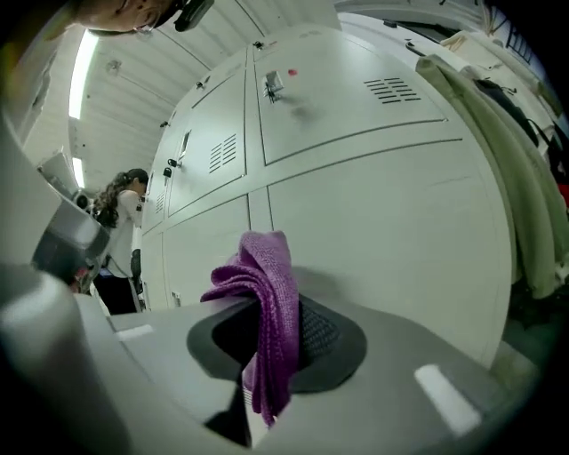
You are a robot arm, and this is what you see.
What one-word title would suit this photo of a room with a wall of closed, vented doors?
Lockers
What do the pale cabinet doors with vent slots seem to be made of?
Painted metal
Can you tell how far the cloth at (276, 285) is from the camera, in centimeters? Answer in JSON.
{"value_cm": 8.2}
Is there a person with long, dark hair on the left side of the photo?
Yes, a person with long, dark hair is standing on the left.
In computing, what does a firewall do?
A firewall monitors network traffic and blocks connections that its rules don't allow.
